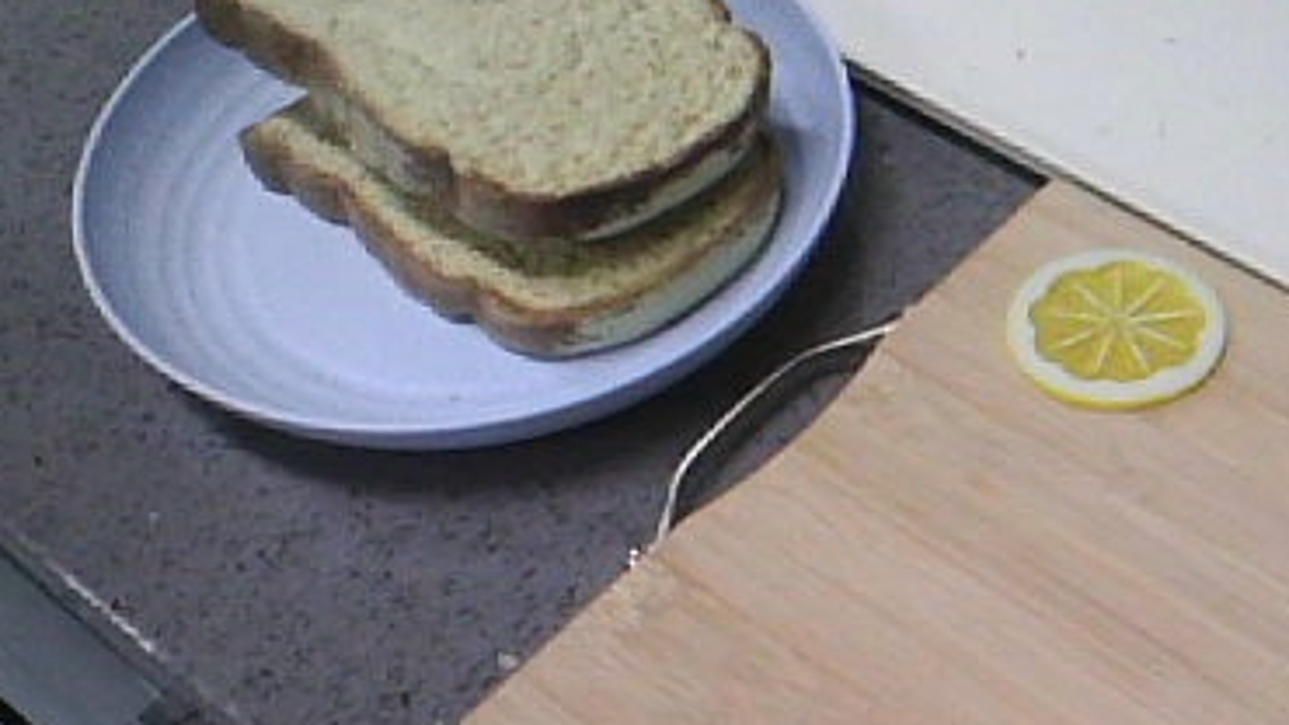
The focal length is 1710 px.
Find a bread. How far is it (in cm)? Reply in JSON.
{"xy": [499, 47], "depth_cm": 47.8}
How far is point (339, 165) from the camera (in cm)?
50.5
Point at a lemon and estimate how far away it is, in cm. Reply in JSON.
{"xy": [1120, 329], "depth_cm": 45.9}
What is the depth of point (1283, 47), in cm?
54.9
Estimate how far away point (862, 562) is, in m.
0.423
